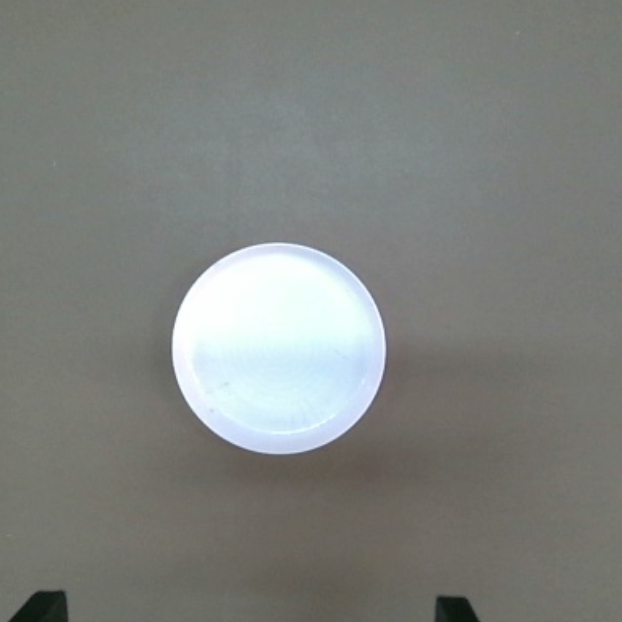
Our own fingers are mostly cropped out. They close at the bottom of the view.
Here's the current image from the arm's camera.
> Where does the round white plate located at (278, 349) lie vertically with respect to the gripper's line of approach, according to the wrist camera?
1.7 inches up
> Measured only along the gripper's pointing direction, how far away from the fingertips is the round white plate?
15.6 inches
